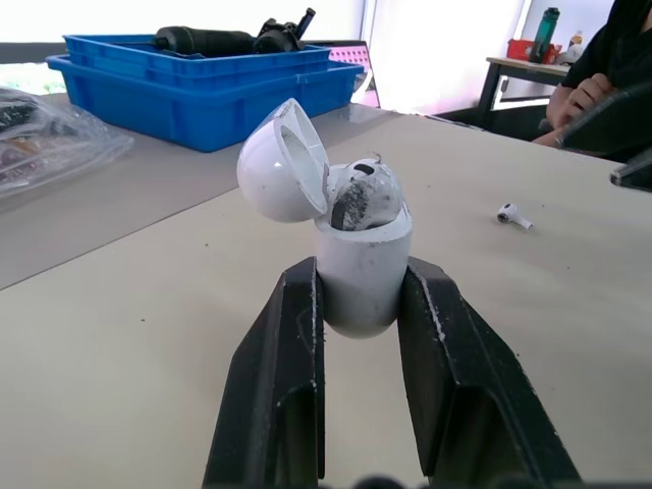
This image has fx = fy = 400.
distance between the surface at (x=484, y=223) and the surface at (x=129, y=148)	310 mm.
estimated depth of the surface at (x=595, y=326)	216 mm.
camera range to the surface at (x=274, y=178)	72 mm.
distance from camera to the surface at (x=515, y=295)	233 mm.
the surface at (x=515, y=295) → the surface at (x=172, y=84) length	338 mm.
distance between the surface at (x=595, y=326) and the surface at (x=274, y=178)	219 mm.
